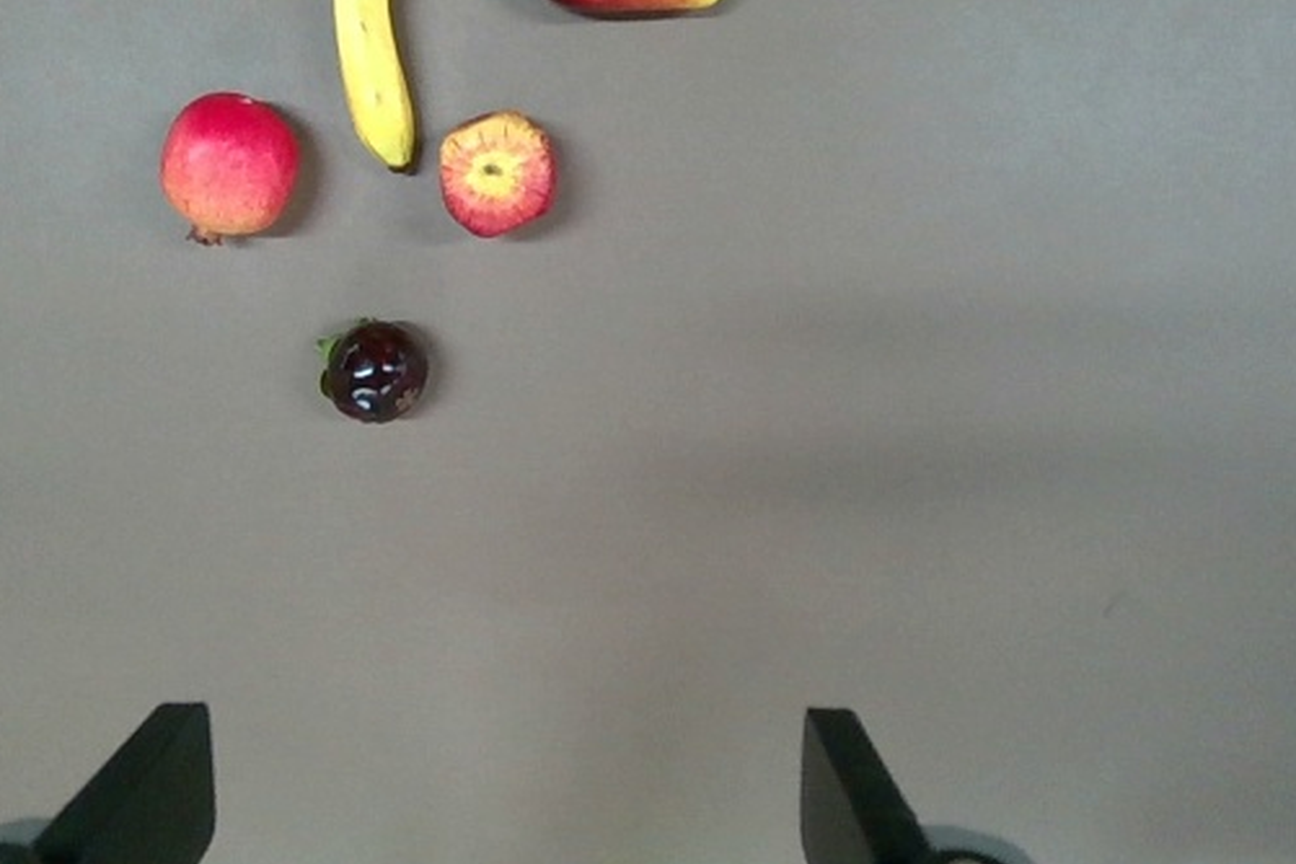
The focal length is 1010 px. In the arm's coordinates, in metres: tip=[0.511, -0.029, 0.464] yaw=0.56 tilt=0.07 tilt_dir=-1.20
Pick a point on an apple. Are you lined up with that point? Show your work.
Apple: at (495, 174)
Going straight down, the gripper lands at: (563, 363)
Offset right in the picture ~ -0.033 m
Offset up in the picture ~ 0.114 m
Picture right, in the arm's axes = (cos(yaw), sin(yaw)) = (cos(0.56), sin(0.56)) = (0.847, 0.531)
Picture up, in the arm's axes = (-sin(yaw), cos(yaw)) = (-0.531, 0.847)
Move = offset right * picture right + offset up * picture up = -0.033 * (0.847, 0.531) + 0.114 * (-0.531, 0.847) = (-0.088, 0.079) m
Target = tip + move = (0.511, -0.029) + (-0.088, 0.079) = (0.423, 0.050) m
Distance to move = sqrt((-0.088)**2 + 0.079**2) = 0.118 m
Lined up (within 0.02 m)? 0.118 >= 0.02, so no
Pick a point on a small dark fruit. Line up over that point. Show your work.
Small dark fruit: at (373, 373)
Going straight down, the gripper lands at: (563, 363)
Offset right in the picture ~ -0.110 m
Offset up in the picture ~ 0.002 m
Picture right, in the arm's axes = (cos(yaw), sin(yaw)) = (cos(0.56), sin(0.56)) = (0.847, 0.531)
Picture up, in the arm's axes = (-sin(yaw), cos(yaw)) = (-0.531, 0.847)
Move = offset right * picture right + offset up * picture up = -0.110 * (0.847, 0.531) + 0.002 * (-0.531, 0.847) = (-0.094, -0.057) m
Target = tip + move = (0.511, -0.029) + (-0.094, -0.057) = (0.417, -0.086) m
Distance to move = sqrt((-0.094)**2 + (-0.057)**2) = 0.110 m
Lined up before the move (within 0.02 m)? 0.110 >= 0.02, so no
